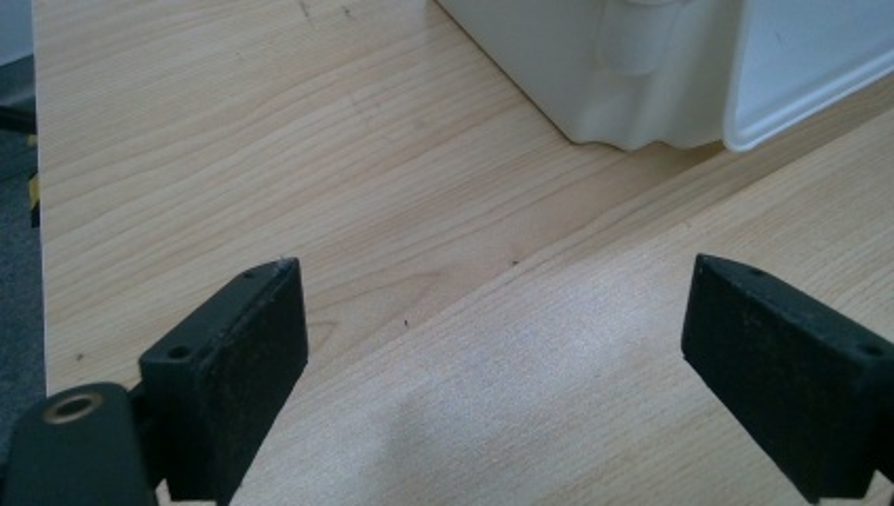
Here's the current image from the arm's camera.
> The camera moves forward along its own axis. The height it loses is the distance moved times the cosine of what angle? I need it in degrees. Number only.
30
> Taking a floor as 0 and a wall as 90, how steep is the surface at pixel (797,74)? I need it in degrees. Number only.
1
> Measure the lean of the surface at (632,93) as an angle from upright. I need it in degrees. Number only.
12
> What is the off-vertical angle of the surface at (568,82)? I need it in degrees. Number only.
5
